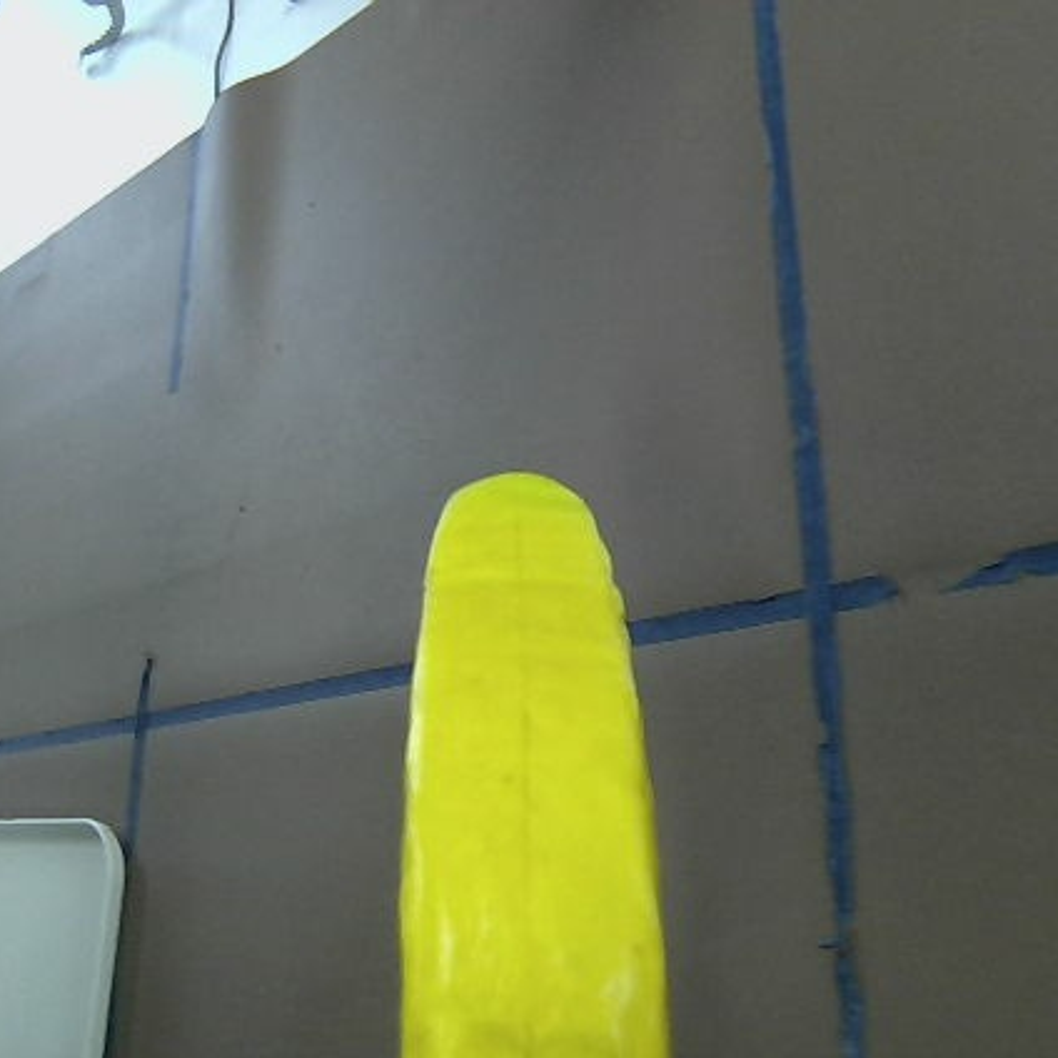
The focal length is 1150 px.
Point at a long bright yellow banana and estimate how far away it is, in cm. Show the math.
Location: (525, 847)
Endpoints: (405, 834), (655, 834)
Apparent span = 655 − 405 = 250 px
True span ≈ 2.7 cm
Distance = focal length × true span / apparent span = 1150 × 2.7 / 250 = 12.4 cm
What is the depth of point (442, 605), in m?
0.140
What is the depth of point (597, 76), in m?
0.525
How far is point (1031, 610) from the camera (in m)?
0.346
